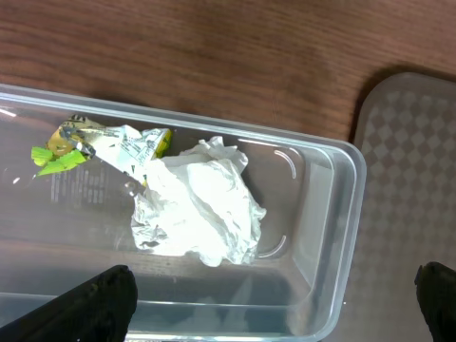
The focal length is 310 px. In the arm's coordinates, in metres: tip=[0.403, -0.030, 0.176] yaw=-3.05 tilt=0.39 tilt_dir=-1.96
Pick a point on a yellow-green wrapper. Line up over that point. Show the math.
Yellow-green wrapper: at (72, 147)
Going straight down, the gripper lands at: (237, 196)
Gap right in the image: about -0.111 m
Gap up in the image: about 0.036 m
Image right, in the arm's axes = (cos(yaw), sin(yaw)) = (cos(-3.05), sin(-3.05)) = (-0.996, -0.091)
Image up, in the arm's axes = (-sin(yaw), cos(yaw)) = (0.091, -0.996)
Move = gap right * image right + gap up * image up = -0.111 * (-0.996, -0.091) + 0.036 * (0.091, -0.996) = (0.114, -0.026) m
New position = tip + move = (0.403, -0.030) + (0.114, -0.026) = (0.517, -0.056) m
Length of the move = sqrt(0.114^2 + (-0.026)^2) = 0.117 m
Lined up to begin with (within 0.02 m)? 0.117 >= 0.02, so no
